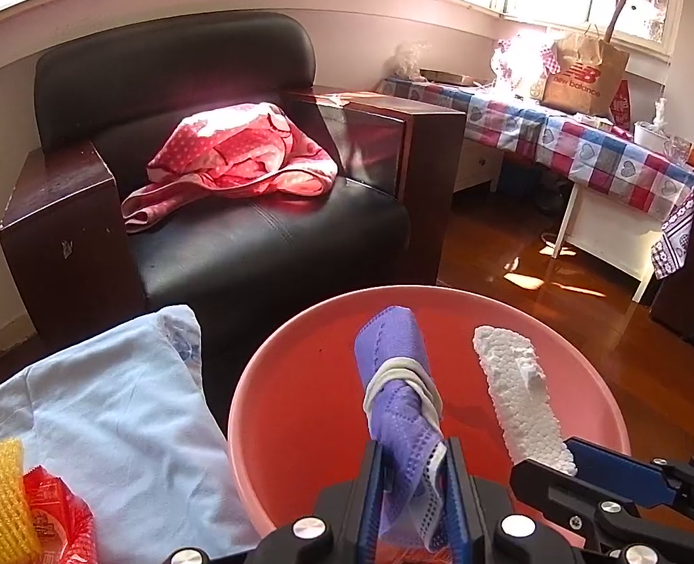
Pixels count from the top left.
**Question:** Judging from the image, how far is the spot at pixel column 268, row 373 from the spot at pixel column 662, row 250 (millimetres)? Roughly is fine. Digits only.
**Answer:** 1279

**Question:** For the log: distance between the spot at pixel column 472, row 106 and the spot at pixel column 255, row 522 (millimetres)? Roughly is fine. Digits only.
**Answer:** 1540

**Question:** I'd like to know the distance between the spot at pixel column 426, row 66 and the spot at pixel column 642, row 430. Report lengths in millimetres. Roughly is fine. Digits only.
**Answer:** 1744

**Question:** Compared to the spot at pixel column 472, row 106, how much farther from the lens is the spot at pixel column 426, row 66 (millimetres)? Roughly is fine. Digits only.
**Answer:** 342

**Question:** From the camera's point of view, is the spot at pixel column 268, row 373 more than 500 mm away? True or false?
**Answer:** false

**Question:** Can you tell me whether the spot at pixel column 642, row 430 or the spot at pixel column 410, row 8 is closer to the camera?
**Answer:** spot at pixel column 642, row 430

**Question:** How far away does the spot at pixel column 255, row 522 sit from the point where this was shot (millimetres)? Roughly is fine. Digits only.
**Answer:** 147

**Question:** i need the depth for the spot at pixel column 662, row 250
Report lengths in millimetres. Roughly is fine. Digits only.
**Answer:** 988

